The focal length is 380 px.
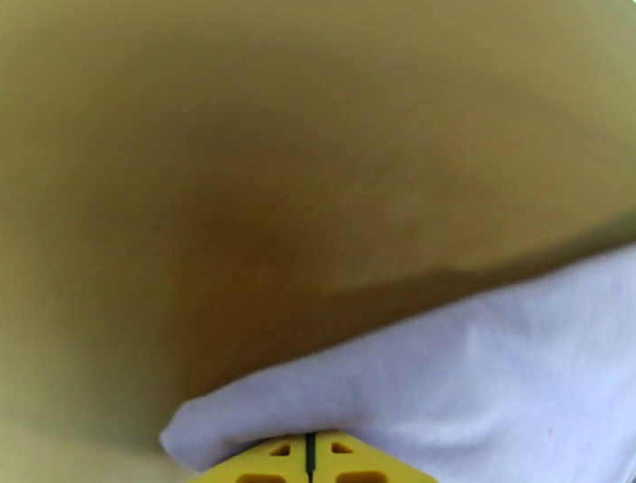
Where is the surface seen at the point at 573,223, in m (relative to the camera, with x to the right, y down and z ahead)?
(0.090, -0.007, 0.109)

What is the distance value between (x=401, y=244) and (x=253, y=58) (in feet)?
0.203

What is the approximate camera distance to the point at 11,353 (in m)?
0.077

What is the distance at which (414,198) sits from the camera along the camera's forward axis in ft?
0.319

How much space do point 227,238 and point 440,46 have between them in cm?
8.3

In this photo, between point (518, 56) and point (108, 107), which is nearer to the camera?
point (108, 107)

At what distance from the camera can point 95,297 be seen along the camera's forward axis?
0.272 feet

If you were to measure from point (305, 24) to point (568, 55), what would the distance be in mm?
106

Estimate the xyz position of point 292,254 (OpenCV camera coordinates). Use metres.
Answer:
(-0.006, 0.003, 0.092)

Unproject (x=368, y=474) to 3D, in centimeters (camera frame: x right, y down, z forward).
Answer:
(1.0, 4.5, 6.3)

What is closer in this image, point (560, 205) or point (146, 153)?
point (146, 153)

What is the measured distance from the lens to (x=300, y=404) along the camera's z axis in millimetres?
81

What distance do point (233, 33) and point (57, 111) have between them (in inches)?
2.08

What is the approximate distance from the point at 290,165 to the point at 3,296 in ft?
0.299

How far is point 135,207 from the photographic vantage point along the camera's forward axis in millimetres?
84

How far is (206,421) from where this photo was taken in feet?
0.263

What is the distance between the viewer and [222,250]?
0.292 feet

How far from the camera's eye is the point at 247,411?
79 mm

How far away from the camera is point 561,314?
3.79 inches

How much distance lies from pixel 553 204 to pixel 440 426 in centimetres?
7.9
